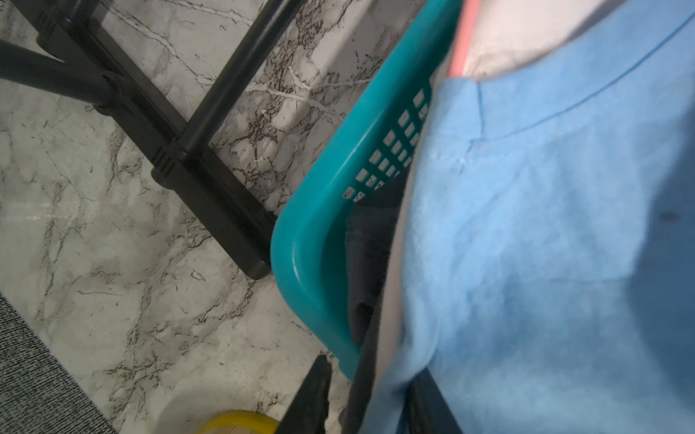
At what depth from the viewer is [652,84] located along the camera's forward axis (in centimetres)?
7.8

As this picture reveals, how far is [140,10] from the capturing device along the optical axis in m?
0.25

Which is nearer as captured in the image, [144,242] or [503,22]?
[503,22]

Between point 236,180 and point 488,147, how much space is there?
0.645 feet

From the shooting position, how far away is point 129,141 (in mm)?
264

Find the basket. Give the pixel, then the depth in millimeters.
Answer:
(314, 239), 122 millimeters

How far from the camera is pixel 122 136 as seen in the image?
26.5 centimetres

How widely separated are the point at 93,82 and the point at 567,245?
306 millimetres

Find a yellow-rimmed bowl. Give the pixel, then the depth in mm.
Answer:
(237, 427), 246 mm

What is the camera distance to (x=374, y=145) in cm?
10.9

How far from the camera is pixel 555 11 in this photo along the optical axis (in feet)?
0.26

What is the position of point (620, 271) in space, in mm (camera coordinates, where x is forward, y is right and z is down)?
(81, 88, 16)

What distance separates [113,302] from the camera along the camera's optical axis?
28.0 centimetres

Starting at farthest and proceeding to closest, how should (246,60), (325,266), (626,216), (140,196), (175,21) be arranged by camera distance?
(140,196)
(175,21)
(246,60)
(325,266)
(626,216)

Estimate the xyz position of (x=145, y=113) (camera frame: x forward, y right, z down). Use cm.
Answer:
(21.7, -15.7, -7.6)

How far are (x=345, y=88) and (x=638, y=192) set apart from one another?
182 millimetres

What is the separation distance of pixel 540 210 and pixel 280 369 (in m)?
0.24

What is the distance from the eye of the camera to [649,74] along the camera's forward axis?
7.8 centimetres

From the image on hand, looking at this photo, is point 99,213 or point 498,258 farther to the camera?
point 99,213
